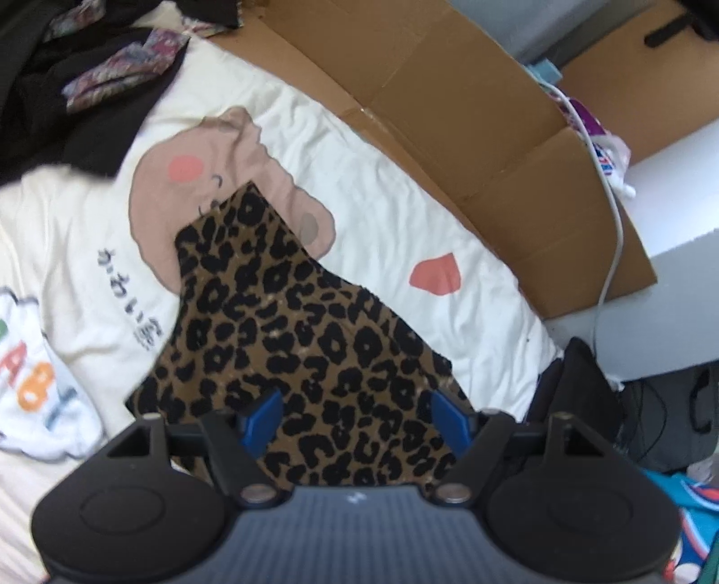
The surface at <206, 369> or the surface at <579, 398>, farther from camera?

surface at <579, 398>

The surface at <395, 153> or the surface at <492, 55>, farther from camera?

surface at <395, 153>

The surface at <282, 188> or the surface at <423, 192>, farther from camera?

surface at <423, 192>

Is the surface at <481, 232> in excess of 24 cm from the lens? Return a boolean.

True

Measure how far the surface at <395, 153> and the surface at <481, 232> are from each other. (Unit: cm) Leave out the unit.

16.1

